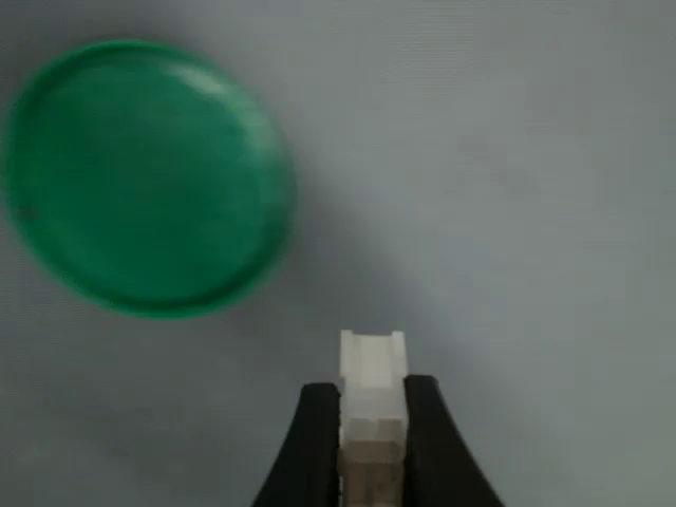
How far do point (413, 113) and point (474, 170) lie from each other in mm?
28

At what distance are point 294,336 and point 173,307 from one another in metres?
0.043

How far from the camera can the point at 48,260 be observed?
0.674 feet

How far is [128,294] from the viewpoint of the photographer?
212 millimetres

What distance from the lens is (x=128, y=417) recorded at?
0.232 metres

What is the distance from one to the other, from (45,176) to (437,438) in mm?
141

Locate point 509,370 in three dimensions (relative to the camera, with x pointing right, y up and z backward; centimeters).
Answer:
(6.3, -4.3, -23.8)

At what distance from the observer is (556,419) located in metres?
0.246

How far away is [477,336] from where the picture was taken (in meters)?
0.233

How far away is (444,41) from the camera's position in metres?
0.200

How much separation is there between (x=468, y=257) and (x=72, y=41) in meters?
0.143

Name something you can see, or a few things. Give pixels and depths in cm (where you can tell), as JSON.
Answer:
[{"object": "white terminal", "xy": [371, 407]}, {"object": "green lid", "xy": [144, 174], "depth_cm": 20.1}]

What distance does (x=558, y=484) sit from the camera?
0.838 feet

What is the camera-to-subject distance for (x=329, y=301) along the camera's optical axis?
224 millimetres

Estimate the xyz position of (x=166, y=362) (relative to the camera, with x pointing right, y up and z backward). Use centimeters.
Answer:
(-6.0, -3.8, -22.6)

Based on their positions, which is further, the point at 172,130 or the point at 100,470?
the point at 100,470

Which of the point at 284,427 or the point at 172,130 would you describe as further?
the point at 284,427

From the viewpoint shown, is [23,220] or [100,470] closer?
[23,220]
